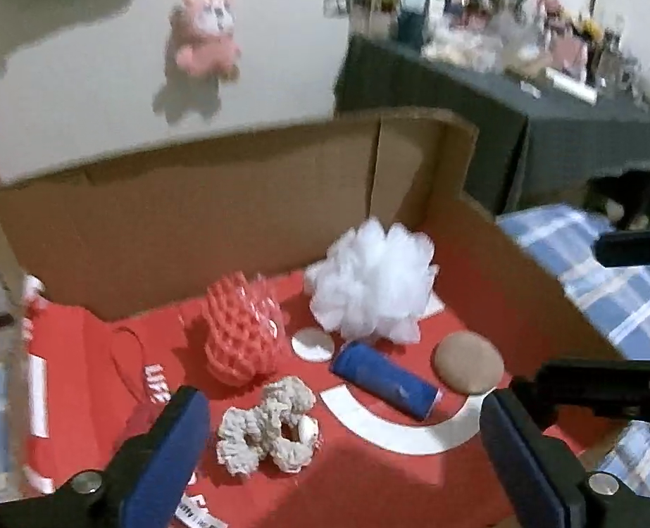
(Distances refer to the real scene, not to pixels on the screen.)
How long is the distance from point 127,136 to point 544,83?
3.616 feet

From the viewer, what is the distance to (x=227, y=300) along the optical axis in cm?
27.2

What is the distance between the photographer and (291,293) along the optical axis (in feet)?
1.172

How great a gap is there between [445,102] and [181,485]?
3.158ft

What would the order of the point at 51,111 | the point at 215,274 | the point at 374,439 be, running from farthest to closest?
the point at 51,111 → the point at 215,274 → the point at 374,439

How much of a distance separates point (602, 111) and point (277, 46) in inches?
34.61

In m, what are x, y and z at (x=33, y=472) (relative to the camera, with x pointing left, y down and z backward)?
(0.157, 0.108, -0.173)

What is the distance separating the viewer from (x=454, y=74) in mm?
884

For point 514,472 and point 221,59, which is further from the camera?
point 221,59

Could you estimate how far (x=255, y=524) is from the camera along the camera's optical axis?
0.694 feet

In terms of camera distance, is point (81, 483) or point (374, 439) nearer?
point (81, 483)

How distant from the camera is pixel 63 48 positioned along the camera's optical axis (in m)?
0.819

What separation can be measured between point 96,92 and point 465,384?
3.512ft

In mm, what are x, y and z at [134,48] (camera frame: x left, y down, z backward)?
(477, -539, -914)

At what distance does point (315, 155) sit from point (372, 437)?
201mm

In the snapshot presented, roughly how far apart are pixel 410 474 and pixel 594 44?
63.73 inches

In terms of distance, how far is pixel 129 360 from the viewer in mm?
293

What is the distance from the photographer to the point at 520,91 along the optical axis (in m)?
0.858

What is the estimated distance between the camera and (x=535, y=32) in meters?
1.117

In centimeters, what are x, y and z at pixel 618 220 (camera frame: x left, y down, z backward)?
(-127.1, -20.4, -157.5)

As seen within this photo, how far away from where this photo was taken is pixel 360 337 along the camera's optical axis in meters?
0.308

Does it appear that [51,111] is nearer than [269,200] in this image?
No

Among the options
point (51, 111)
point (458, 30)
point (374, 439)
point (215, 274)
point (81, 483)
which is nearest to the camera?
point (81, 483)
